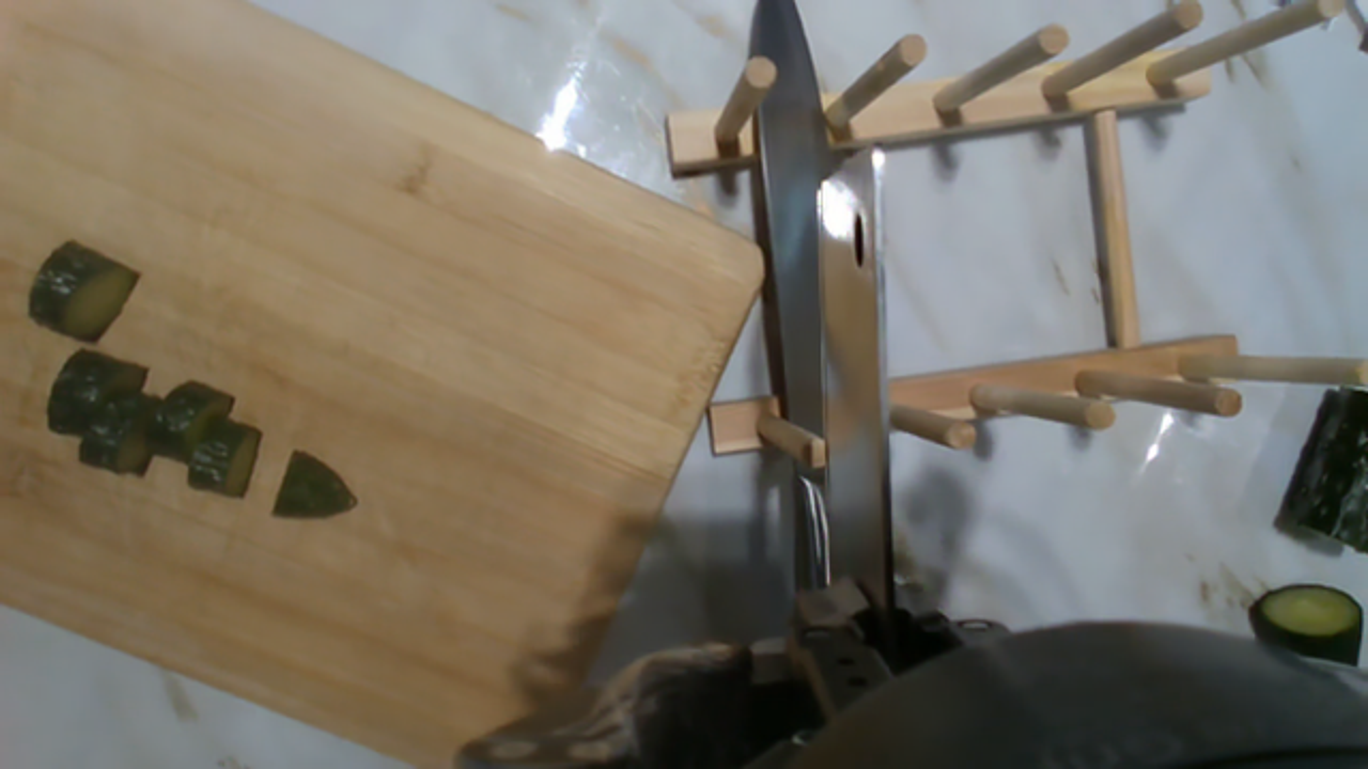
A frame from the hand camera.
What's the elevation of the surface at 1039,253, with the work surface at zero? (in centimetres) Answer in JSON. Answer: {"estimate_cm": 0}
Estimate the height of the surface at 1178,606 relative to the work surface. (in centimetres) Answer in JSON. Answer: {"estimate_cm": 0}
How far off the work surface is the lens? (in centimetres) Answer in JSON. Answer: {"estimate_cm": 38}
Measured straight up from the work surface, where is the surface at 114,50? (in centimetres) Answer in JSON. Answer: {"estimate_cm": 2}
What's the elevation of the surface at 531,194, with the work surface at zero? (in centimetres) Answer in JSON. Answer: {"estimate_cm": 2}
